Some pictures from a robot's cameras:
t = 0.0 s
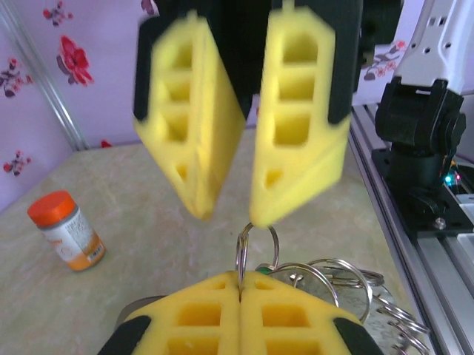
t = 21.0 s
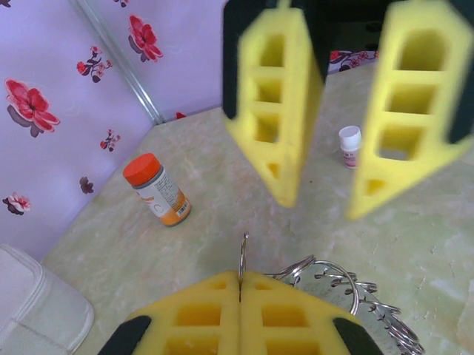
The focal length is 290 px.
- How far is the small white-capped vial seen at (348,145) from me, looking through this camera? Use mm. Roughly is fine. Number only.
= 362
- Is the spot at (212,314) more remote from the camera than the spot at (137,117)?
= no
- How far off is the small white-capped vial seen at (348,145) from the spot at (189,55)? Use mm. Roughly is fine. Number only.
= 546
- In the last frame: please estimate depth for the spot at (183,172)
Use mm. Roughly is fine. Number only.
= 573
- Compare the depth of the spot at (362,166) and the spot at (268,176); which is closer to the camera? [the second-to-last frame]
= spot at (268,176)
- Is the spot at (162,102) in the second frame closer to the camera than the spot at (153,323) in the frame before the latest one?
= no
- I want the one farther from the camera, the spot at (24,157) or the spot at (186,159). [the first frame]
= spot at (24,157)
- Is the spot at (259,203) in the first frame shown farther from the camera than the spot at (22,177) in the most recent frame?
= no
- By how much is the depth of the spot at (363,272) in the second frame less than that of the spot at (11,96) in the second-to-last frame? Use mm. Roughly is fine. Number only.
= 393
